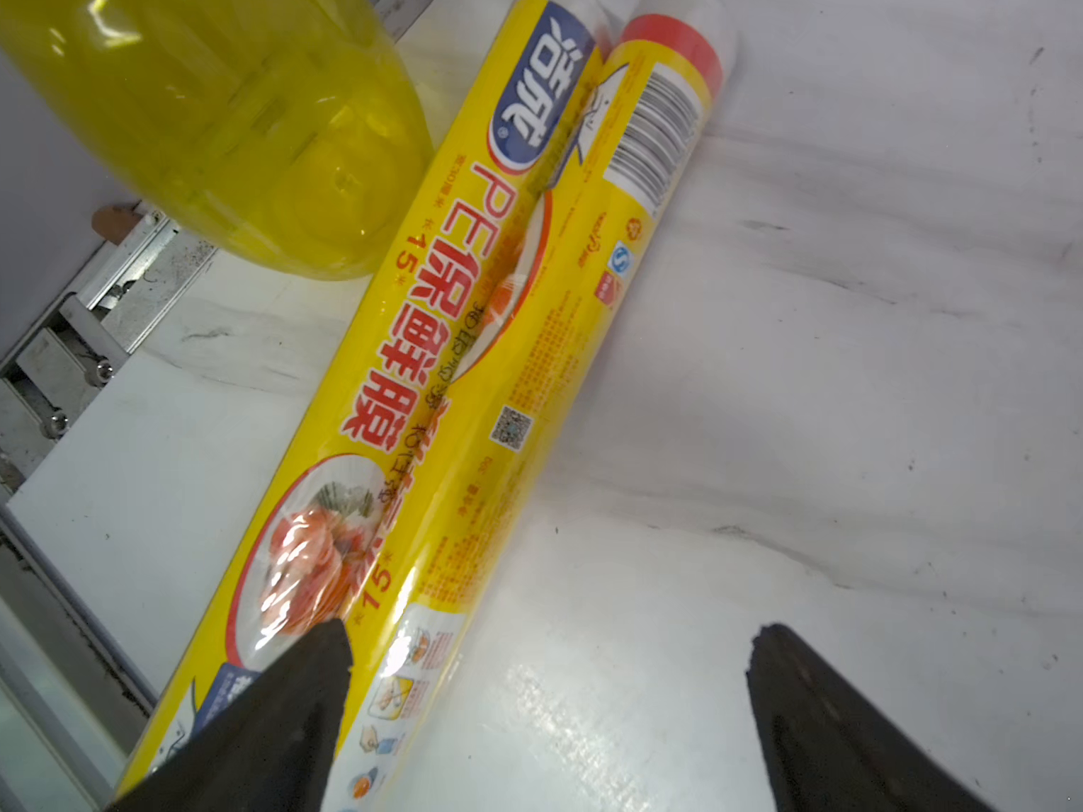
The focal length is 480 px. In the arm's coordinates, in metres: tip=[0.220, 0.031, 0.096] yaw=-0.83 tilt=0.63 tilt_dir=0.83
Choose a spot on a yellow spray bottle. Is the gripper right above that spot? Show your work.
Yellow spray bottle: pixel (219, 110)
Spot straight below the gripper: (572, 565)
Gap right in the image ≈ -0.084 m
Gap up in the image ≈ 0.116 m
Image right, in the arm's axes = (cos(yaw), sin(yaw)) = (cos(-0.83), sin(-0.83)) = (0.675, -0.738)
Image up, in the arm's axes = (-sin(yaw), cos(yaw)) = (0.738, 0.675)
Move = gap right × image right + gap up × image up = -0.084 × (0.675, -0.738) + 0.116 × (0.738, 0.675) = (0.029, 0.140) m
New position = tip + move = (0.220, 0.031) + (0.029, 0.140) = (0.249, 0.171) m
Length of the move = √(0.029² + 0.140²) = 0.143 m
Lined up (within 0.02 m)? 0.143 ≥ 0.02, so no
